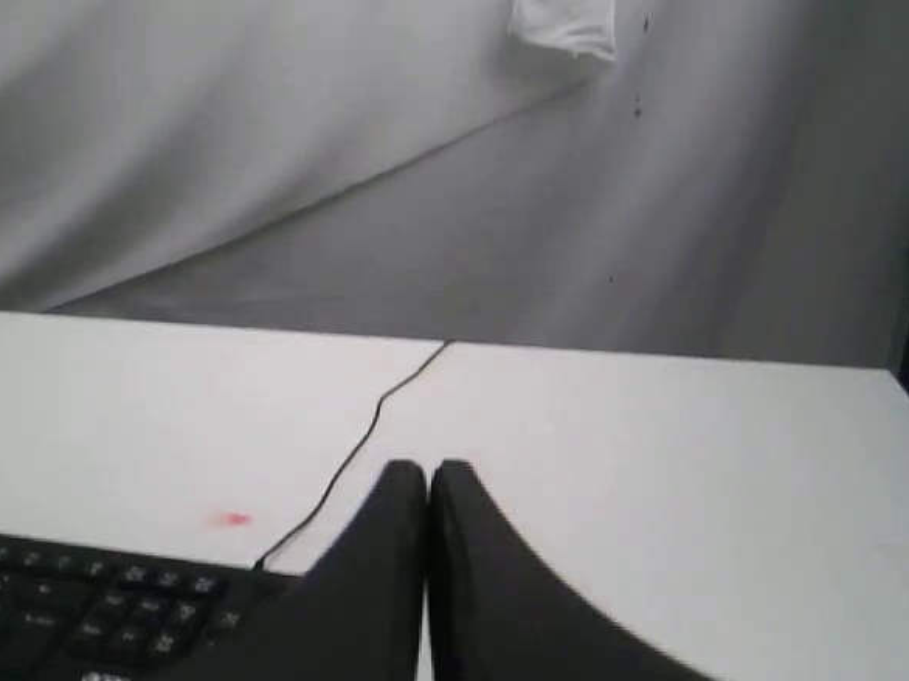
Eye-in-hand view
> Tell the distance of the fingers tips to the keyboard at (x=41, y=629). [metres] Digits only.
0.331
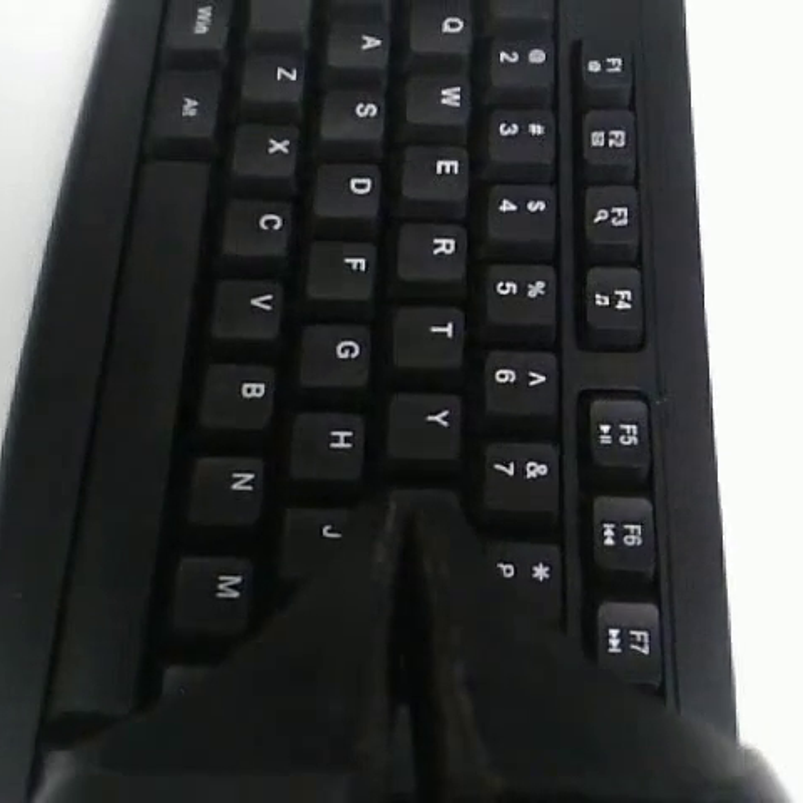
> Tell the distance of the fingers tips to the keyboard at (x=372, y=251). [metres] Digits only.
0.081
